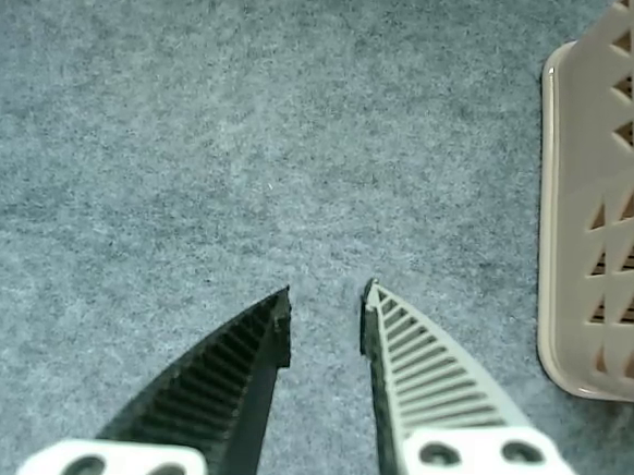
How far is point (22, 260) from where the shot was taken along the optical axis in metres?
0.188

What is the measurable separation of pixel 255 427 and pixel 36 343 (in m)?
0.125

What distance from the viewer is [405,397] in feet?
0.298

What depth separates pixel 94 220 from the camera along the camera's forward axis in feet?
0.629

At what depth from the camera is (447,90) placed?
20.4cm

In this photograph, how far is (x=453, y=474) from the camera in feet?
0.234

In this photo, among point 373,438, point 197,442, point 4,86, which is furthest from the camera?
point 4,86

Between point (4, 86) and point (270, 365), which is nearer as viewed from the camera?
point (270, 365)

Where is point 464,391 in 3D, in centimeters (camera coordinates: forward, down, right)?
(9.2, 2.8, 2.7)

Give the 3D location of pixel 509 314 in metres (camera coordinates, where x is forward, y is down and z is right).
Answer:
(0.190, 0.029, 0.074)

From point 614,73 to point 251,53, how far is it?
13.4 cm

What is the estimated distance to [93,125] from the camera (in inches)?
7.79

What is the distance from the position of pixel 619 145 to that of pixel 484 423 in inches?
4.48

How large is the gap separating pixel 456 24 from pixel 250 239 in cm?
12.7

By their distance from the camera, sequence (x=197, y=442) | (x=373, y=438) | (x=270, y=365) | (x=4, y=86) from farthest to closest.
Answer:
1. (x=4, y=86)
2. (x=373, y=438)
3. (x=270, y=365)
4. (x=197, y=442)

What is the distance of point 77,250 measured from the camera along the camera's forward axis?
19.0 cm

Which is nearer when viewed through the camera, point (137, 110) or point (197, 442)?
point (197, 442)

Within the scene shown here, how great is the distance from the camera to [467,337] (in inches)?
7.41

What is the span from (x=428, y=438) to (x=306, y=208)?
0.417ft

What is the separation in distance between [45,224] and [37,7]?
0.094 meters

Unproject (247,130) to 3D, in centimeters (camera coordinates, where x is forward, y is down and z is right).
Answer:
(19.9, -4.4, -2.8)

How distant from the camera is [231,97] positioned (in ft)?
0.660

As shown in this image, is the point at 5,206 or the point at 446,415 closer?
the point at 446,415
